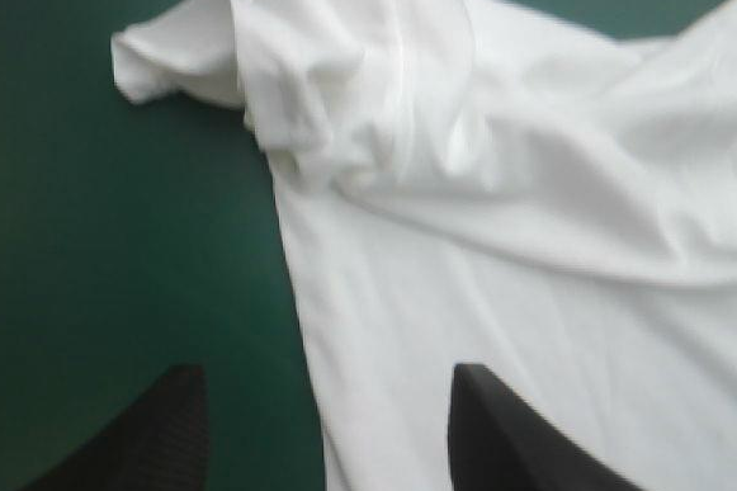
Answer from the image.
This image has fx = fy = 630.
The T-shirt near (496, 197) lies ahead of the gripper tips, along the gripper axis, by 168 millimeters.
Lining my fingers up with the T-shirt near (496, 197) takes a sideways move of 76 millimeters right.
